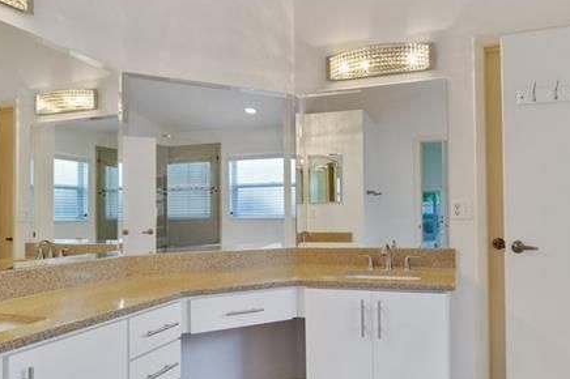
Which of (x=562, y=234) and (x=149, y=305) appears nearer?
(x=149, y=305)

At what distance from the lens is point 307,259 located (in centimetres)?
267

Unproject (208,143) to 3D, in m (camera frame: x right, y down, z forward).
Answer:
(-0.44, -0.27, 2.60)

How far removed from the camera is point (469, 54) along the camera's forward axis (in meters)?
2.37

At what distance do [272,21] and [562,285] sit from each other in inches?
88.8

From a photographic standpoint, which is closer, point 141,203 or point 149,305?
point 149,305

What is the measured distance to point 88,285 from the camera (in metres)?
2.11

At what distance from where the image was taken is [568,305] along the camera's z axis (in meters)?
2.03

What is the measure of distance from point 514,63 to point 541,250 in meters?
1.00

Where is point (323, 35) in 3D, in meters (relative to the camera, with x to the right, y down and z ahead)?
(0.26, -0.96, 2.73)

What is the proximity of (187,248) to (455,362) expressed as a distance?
1.68m

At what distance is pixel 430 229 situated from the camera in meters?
2.42

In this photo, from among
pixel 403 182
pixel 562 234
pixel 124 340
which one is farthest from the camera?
pixel 403 182

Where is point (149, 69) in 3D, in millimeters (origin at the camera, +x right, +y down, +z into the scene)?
(-723, -647, 2461)

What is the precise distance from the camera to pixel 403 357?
1.92m

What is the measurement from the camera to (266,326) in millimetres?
2694

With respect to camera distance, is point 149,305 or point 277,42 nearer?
point 149,305

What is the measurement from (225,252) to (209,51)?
3.90 ft

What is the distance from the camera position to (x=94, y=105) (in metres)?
2.27

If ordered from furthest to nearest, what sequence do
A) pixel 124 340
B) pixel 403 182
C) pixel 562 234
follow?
pixel 403 182
pixel 562 234
pixel 124 340

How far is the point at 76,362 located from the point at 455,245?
1.91m

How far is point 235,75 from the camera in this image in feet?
8.73

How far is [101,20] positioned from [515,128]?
7.24ft
